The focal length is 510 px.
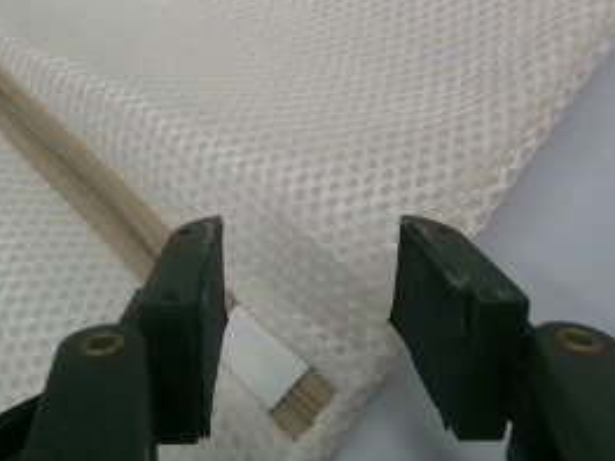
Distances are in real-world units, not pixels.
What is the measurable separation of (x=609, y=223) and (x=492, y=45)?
0.056m

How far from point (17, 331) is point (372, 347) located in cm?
8.1

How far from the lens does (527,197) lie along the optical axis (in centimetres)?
13.8

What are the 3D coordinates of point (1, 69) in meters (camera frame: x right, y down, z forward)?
(-0.108, -0.057, 0.174)

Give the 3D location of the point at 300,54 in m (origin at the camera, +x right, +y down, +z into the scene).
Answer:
(-0.002, -0.056, 0.165)

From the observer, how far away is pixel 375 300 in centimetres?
10.6

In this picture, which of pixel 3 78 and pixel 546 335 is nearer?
pixel 546 335

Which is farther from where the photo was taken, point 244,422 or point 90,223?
point 90,223

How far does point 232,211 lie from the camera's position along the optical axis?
127 millimetres

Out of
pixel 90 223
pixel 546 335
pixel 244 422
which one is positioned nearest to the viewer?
pixel 546 335

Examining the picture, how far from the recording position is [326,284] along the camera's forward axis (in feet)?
0.364

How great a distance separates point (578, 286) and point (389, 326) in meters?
0.056

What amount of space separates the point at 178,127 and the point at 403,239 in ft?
0.254

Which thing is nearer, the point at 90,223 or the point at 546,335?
the point at 546,335

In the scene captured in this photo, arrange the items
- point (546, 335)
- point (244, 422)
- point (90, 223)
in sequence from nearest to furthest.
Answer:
point (546, 335) → point (244, 422) → point (90, 223)

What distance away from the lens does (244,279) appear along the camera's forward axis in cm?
12.1

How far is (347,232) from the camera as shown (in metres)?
0.113

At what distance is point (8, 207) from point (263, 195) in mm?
74

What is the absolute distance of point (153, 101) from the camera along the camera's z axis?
0.151 metres

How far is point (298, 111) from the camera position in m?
0.146

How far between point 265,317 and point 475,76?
8.4 cm

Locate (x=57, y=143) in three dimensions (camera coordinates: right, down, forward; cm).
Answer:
(-8.0, -2.8, 15.9)

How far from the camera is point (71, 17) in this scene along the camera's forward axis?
189 mm
